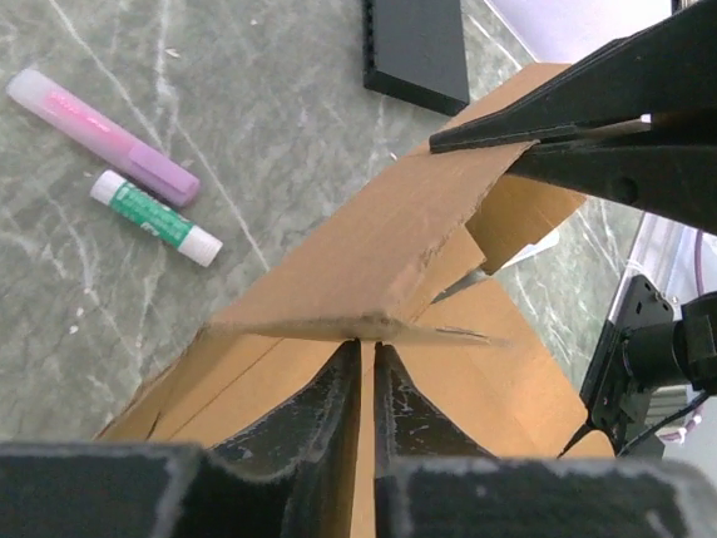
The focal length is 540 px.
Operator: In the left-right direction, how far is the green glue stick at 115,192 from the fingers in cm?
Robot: left: 16.1 centimetres
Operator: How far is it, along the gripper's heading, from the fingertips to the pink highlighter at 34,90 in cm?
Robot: 21.0 centimetres
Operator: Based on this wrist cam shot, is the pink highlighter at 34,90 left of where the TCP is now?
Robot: yes
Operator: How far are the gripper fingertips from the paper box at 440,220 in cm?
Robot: 4.2 centimetres
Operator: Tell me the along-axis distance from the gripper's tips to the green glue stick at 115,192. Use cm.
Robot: 16.8 centimetres
